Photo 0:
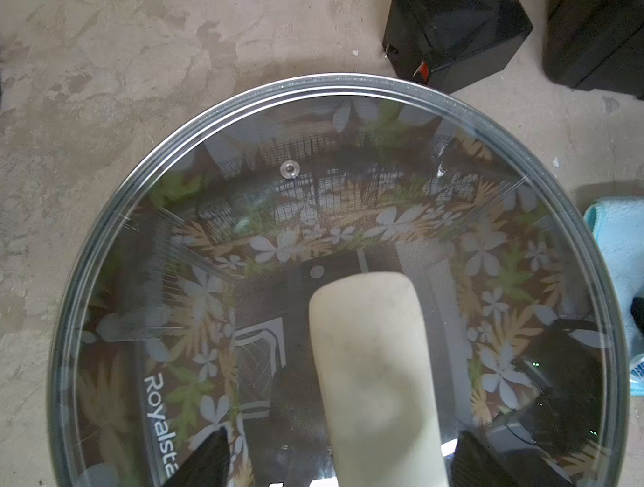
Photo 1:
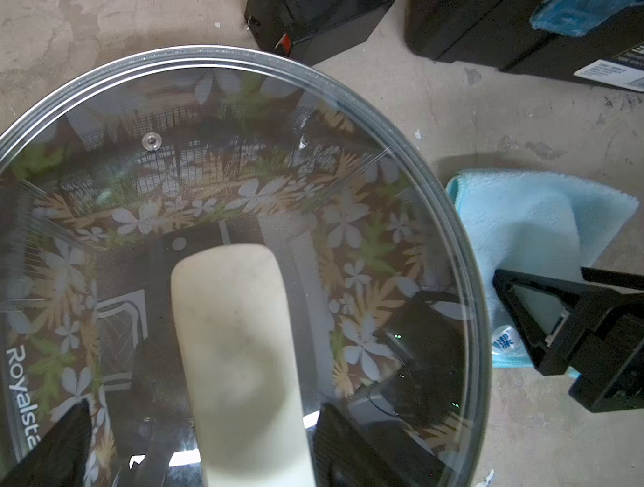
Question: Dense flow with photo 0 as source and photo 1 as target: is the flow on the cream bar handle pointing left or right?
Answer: Left.

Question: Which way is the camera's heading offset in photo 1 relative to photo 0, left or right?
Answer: Right.

